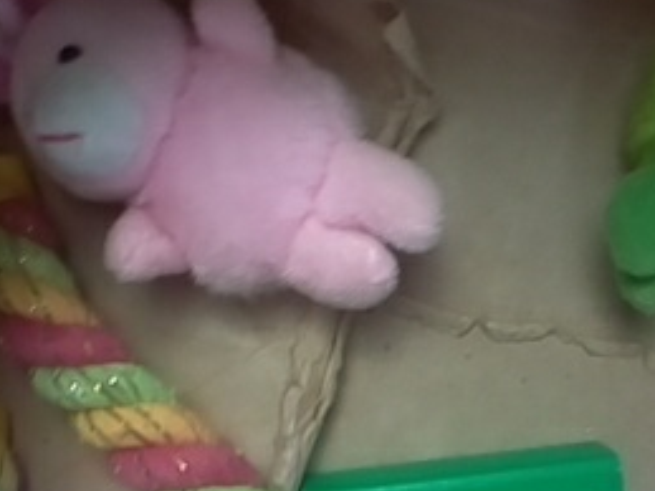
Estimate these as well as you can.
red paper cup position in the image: Not in the image.
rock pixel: Rock not found.
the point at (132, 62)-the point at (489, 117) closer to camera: point at (132, 62)
